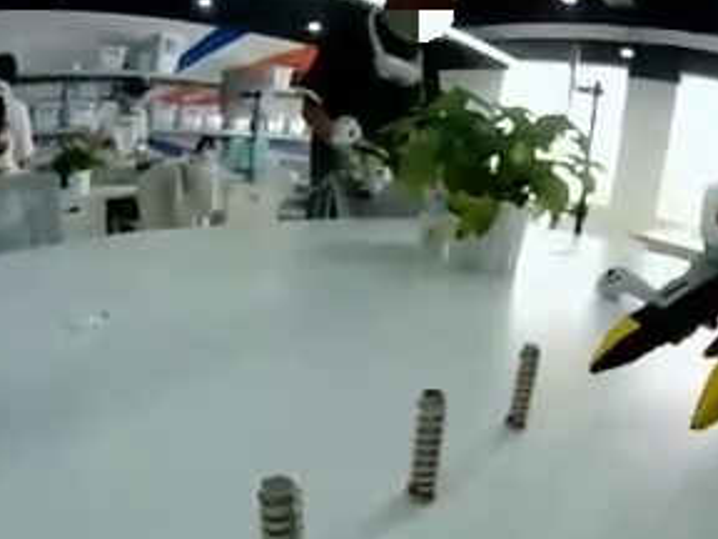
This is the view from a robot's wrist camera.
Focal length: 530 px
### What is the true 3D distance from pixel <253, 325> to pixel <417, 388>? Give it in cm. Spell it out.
twenty centimetres

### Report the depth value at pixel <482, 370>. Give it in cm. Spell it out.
forty-four centimetres

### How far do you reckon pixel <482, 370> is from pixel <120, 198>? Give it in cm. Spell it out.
two hundred ninety centimetres

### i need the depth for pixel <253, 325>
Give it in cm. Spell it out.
fifty-two centimetres

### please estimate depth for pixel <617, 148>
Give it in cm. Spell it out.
four hundred forty-five centimetres

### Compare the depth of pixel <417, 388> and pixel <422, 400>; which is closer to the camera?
pixel <422, 400>

